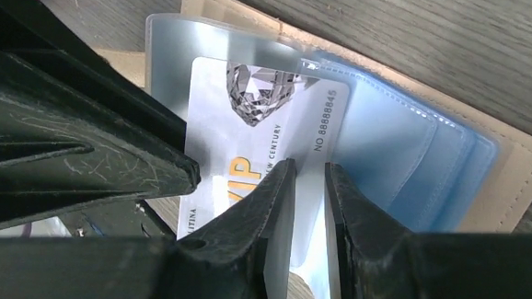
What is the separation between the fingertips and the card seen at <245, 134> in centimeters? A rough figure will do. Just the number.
3
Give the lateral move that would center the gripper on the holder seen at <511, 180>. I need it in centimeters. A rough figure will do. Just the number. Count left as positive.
-6
